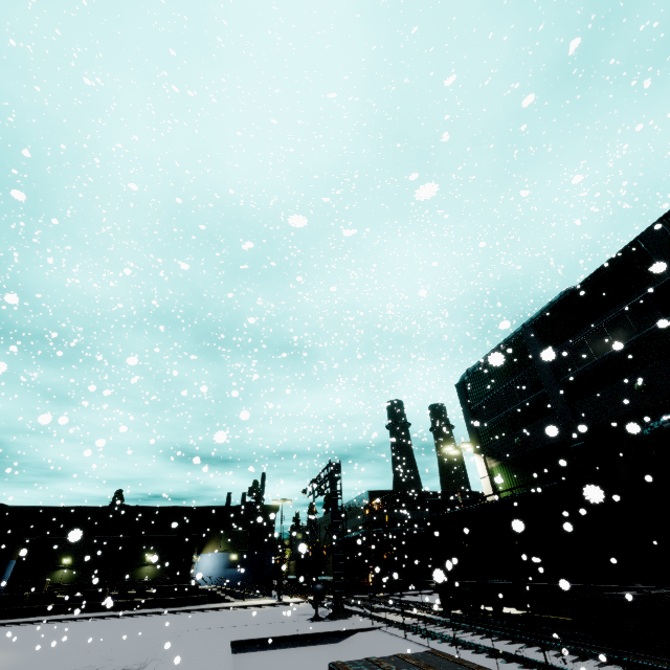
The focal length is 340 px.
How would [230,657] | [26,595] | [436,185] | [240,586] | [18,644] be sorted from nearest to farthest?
[436,185] → [230,657] → [18,644] → [26,595] → [240,586]

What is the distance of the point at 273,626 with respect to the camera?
18688 mm

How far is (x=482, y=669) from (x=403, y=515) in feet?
144

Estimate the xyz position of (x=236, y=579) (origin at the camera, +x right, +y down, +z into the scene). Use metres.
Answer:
(-13.16, 32.52, 44.56)

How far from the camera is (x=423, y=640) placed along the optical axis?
13.7 m

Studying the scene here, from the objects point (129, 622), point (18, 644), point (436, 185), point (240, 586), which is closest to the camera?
point (436, 185)

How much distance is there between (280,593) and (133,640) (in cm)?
1866

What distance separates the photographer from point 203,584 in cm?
4338

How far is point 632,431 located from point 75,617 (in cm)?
4256

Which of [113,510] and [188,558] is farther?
[113,510]

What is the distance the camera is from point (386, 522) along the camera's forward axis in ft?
142

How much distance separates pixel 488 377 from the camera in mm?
25109

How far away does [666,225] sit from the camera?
15133 millimetres

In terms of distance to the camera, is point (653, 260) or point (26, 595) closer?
point (653, 260)

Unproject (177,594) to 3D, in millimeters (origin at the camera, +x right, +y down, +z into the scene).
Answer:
(-16005, 26321, 34031)

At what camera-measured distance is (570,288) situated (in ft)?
66.5

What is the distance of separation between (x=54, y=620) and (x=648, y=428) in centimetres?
4407

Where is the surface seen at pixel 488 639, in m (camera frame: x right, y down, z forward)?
(6.10, 12.09, 13.32)

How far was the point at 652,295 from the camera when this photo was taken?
608 inches

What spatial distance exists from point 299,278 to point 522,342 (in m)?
18.8

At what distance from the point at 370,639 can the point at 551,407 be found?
15288mm

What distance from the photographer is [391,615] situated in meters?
20.9

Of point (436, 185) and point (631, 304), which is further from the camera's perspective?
point (631, 304)
